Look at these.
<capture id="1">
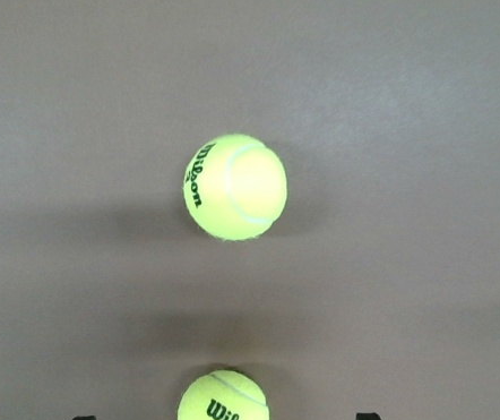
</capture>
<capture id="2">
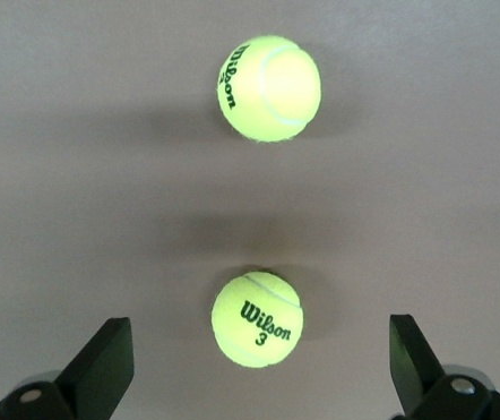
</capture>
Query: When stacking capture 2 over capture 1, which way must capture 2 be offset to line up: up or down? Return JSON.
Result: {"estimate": "down"}
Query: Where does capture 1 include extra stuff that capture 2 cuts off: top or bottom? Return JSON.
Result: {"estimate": "top"}
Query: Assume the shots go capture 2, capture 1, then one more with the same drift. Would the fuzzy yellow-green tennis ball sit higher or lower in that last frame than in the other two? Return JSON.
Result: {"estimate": "lower"}
